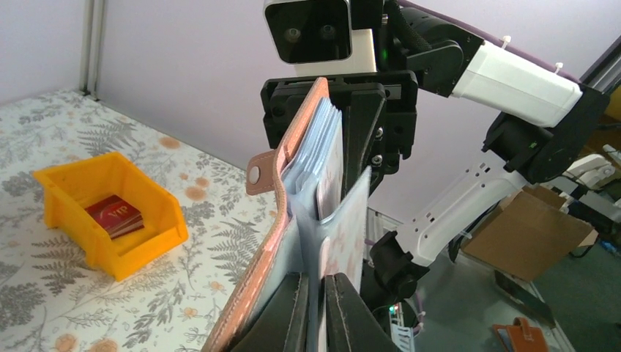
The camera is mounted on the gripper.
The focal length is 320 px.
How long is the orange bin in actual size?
Best guess, 18.4 centimeters.
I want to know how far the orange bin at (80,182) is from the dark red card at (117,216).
My estimate is 7.2 centimeters.
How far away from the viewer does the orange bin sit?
The depth is 47.0 centimeters.
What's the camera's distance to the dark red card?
48.4 centimeters from the camera.
